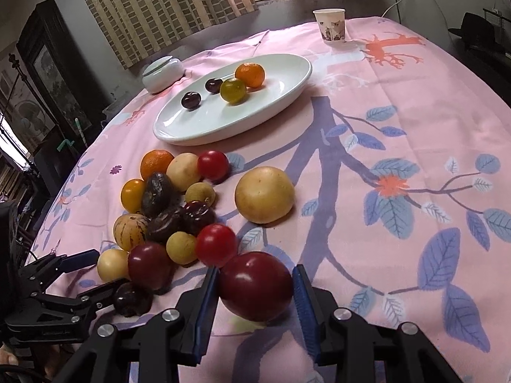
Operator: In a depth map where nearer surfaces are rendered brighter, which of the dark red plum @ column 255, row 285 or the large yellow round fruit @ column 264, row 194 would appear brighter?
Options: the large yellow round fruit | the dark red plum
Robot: the dark red plum
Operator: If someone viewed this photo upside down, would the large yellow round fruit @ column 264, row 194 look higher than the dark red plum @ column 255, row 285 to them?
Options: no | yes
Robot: no
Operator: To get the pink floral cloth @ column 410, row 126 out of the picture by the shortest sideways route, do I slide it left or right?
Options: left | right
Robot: right
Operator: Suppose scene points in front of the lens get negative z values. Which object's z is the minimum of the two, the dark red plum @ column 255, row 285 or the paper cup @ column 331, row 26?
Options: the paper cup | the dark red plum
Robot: the paper cup
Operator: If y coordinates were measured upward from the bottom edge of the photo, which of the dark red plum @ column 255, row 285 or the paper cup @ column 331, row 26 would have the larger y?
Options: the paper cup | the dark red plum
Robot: the paper cup
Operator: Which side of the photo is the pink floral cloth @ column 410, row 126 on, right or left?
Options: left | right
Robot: right
